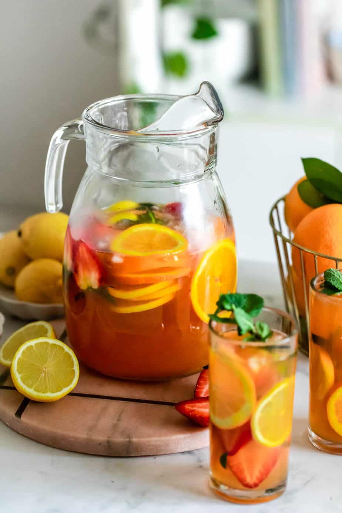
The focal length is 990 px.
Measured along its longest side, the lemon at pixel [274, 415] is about 4.9 cm.
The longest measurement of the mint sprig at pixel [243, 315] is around 4.4 cm.
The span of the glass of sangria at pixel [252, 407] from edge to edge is 5.6 cm.
